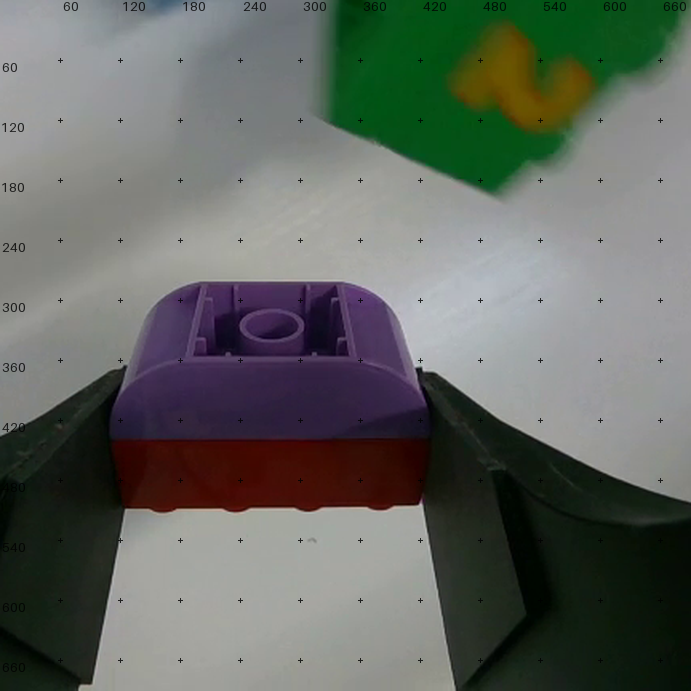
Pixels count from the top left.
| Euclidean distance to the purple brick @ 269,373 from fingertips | 34 mm. |
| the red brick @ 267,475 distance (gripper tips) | 28 mm. |
